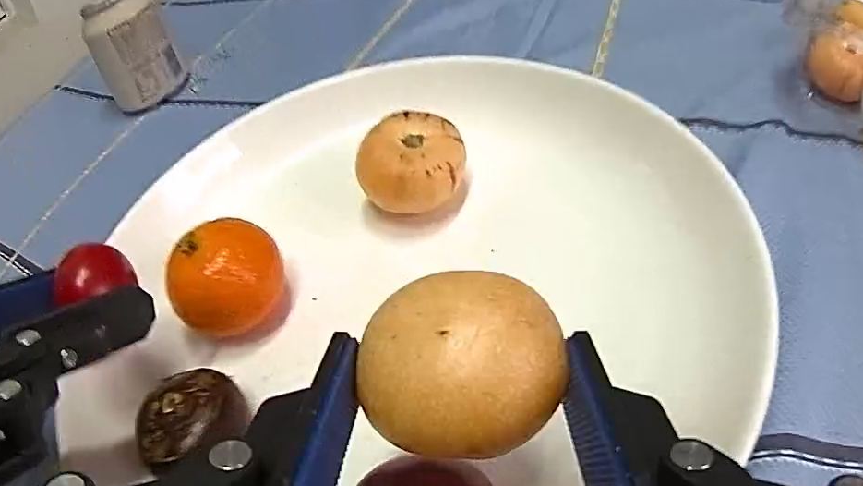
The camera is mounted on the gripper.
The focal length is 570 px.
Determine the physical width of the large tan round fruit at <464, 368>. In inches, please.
1.6
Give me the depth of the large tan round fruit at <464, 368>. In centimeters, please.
10.2
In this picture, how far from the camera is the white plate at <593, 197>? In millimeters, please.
223
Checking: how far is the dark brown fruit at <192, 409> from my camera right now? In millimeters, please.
156
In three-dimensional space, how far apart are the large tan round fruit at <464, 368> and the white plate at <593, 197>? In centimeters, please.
13.7
